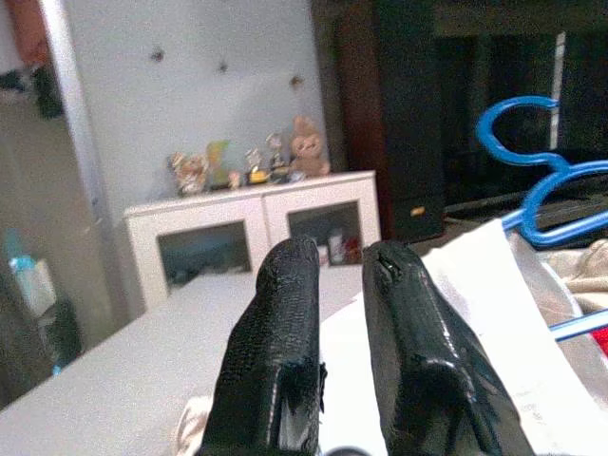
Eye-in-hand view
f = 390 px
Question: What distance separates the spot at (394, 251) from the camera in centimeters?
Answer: The spot at (394, 251) sits about 8.4 centimeters away.

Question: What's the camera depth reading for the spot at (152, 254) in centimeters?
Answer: 101.3 centimeters or so.

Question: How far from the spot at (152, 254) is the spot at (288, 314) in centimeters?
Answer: They're about 103.1 centimeters apart.

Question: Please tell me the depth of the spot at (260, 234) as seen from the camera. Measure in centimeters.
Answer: Maybe 110.8 centimeters.

